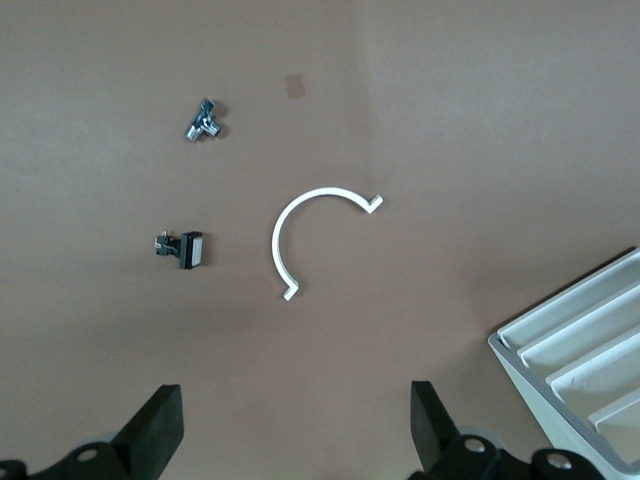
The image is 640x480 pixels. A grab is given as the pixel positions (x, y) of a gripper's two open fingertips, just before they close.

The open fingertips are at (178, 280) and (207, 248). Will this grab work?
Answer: No

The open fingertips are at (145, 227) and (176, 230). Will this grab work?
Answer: No

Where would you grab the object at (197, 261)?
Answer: [[179, 247], [209, 251]]

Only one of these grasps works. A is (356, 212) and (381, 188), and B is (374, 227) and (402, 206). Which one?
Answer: A

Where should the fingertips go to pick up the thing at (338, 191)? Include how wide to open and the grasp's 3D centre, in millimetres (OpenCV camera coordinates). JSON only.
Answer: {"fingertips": [[281, 201], [297, 215]], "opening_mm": 30, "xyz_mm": [-47, -50, 551]}

